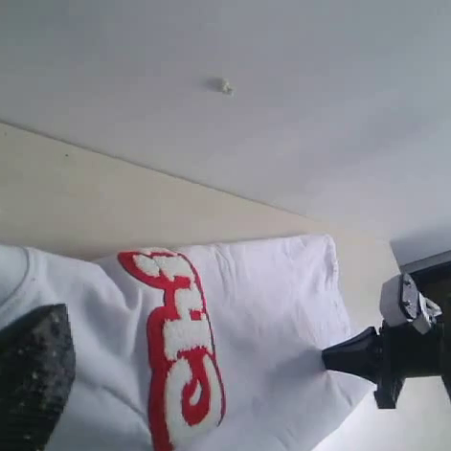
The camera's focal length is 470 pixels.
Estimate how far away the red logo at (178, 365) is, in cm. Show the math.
Real size: about 15.2 cm
Edge pixels: (157, 249), (192, 436)
Size in pixels = sqrt((192 - 157)^2 + (436 - 249)^2) = 190 px
Distance = focal length * real size / size in pixels = 470 * 15.2 / 190 = 37.6 cm
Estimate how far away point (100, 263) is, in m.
0.363
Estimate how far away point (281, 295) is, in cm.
57.4
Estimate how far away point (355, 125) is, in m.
0.468
